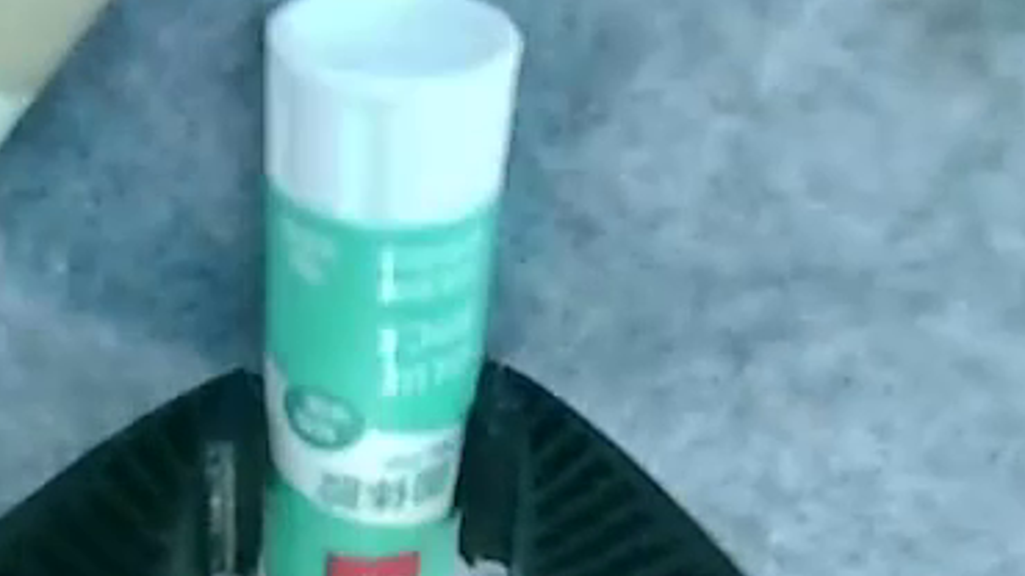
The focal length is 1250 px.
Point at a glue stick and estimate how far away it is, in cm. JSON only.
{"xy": [391, 76], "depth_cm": 9.0}
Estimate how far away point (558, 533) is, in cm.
10.0
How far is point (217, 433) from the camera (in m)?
0.112
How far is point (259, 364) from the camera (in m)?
0.126
